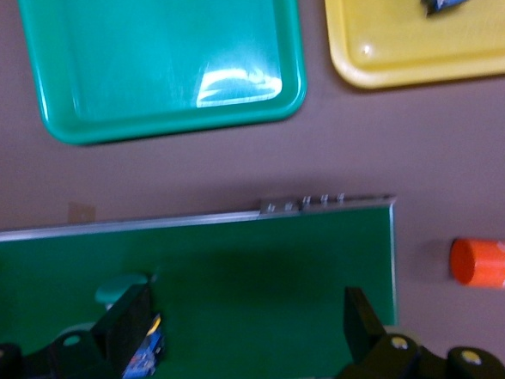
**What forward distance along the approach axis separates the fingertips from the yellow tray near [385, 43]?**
About 7.0 in.

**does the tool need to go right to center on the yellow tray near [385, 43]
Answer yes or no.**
yes

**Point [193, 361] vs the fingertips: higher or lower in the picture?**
In the picture, point [193, 361] appears lower than the fingertips.

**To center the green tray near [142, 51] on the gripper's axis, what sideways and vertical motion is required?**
Aligning the claw with the green tray near [142, 51] in the tool frame takes 4.5 in to the left and 6.3 in up.

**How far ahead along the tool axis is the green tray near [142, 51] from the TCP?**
Around 7.2 in to go.

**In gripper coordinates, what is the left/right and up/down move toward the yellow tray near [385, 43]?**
Go 4.9 in to the right and 6.6 in up.

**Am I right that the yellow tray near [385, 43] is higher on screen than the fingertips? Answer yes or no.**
Yes.

